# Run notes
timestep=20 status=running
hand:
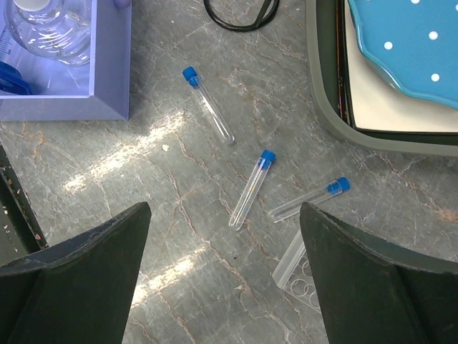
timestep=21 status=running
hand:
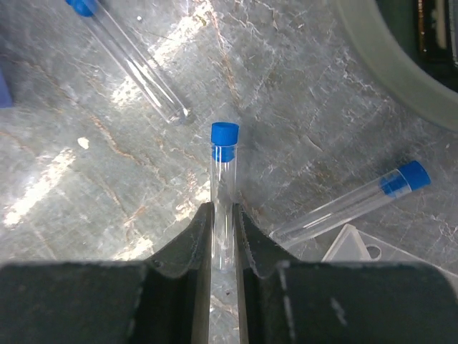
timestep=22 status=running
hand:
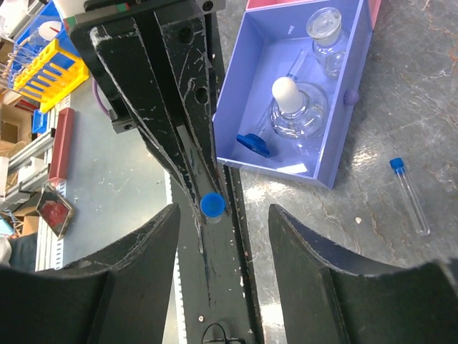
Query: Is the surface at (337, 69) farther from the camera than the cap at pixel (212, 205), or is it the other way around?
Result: The surface at (337, 69).
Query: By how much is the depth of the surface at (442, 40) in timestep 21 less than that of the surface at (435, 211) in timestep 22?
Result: 20.4 centimetres.
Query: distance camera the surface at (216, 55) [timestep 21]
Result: 13.9 centimetres.
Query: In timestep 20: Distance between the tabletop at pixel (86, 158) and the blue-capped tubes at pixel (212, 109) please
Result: 13.9 centimetres.
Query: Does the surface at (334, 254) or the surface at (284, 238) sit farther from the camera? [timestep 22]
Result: The surface at (284, 238).
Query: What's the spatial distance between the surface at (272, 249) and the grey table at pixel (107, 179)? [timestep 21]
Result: 12.5 centimetres.
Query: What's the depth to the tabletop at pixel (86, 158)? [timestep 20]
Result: 28.7 centimetres.
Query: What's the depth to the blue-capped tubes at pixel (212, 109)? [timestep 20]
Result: 28.8 centimetres.
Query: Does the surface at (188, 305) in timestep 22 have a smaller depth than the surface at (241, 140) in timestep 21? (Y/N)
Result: N.
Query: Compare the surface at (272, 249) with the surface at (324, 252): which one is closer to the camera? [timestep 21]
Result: The surface at (272, 249).
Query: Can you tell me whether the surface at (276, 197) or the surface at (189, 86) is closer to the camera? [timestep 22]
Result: The surface at (189, 86).
